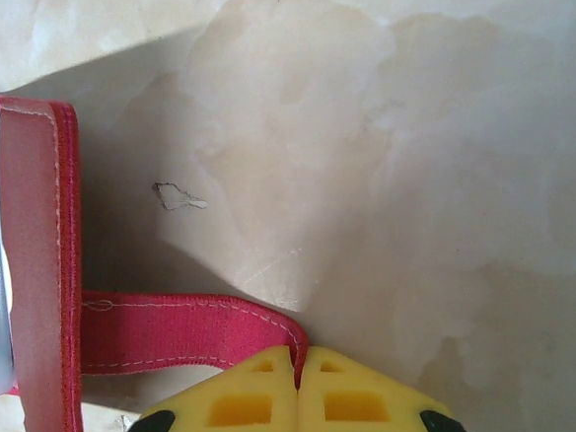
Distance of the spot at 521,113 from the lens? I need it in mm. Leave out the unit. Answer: 68
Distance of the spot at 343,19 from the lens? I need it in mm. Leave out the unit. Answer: 77
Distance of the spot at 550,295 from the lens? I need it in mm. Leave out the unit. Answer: 70
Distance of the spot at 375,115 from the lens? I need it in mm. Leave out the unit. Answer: 78
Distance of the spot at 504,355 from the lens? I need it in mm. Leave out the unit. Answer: 75
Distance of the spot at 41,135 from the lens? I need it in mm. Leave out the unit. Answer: 79
